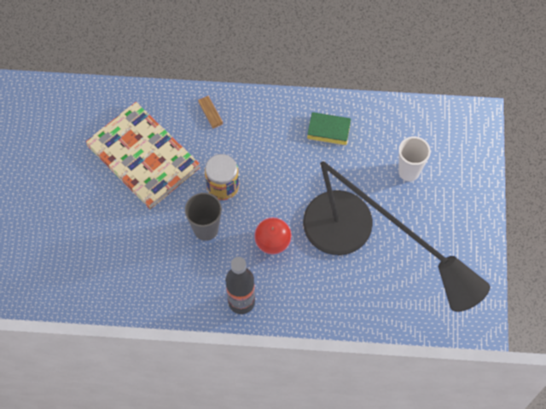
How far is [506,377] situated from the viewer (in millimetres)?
2000

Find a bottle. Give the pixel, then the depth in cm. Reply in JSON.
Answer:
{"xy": [240, 287], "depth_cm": 224.2}

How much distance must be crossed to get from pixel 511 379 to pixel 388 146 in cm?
72.5

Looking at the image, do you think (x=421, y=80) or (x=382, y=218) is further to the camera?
(x=421, y=80)

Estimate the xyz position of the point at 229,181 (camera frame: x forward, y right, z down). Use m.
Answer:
(2.414, -0.095, -0.052)

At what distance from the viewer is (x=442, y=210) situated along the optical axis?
2.482m

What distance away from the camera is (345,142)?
2.536 m

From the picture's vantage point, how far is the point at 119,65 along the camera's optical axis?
3.664 meters

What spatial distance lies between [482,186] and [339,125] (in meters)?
0.356

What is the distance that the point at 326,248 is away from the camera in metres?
2.425

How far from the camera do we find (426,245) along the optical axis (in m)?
2.152

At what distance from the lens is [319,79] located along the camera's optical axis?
3.641 m

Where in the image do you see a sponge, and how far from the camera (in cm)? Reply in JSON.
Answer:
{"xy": [328, 128], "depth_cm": 253.9}

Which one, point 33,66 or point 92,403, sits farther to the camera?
point 33,66

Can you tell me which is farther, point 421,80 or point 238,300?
point 421,80

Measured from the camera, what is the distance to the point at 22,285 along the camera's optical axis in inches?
94.84

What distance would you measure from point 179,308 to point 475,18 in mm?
1836

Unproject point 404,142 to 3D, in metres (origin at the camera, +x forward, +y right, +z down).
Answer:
(2.438, 0.293, -0.138)

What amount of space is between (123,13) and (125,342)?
6.625ft
